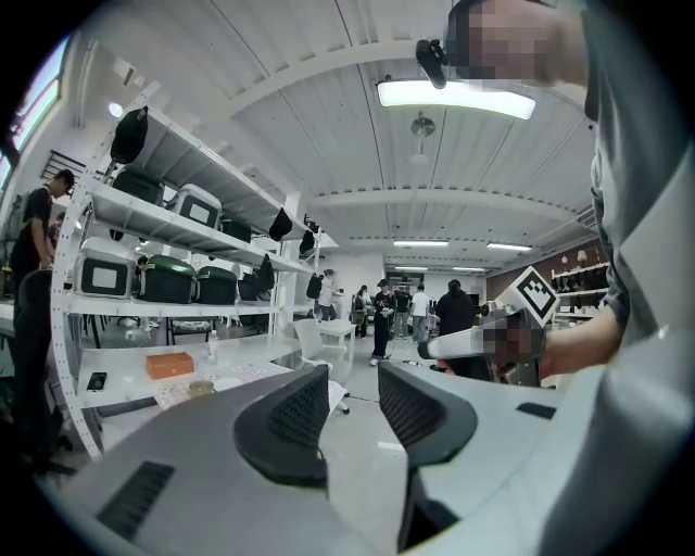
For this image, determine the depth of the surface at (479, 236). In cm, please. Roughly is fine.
338 centimetres
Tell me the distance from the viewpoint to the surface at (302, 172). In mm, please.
2089 millimetres
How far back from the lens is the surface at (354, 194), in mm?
2528 millimetres
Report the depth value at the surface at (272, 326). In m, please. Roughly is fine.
2.03 metres
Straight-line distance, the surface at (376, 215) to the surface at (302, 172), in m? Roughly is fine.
1.69 metres
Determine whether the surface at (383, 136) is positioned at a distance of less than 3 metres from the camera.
yes
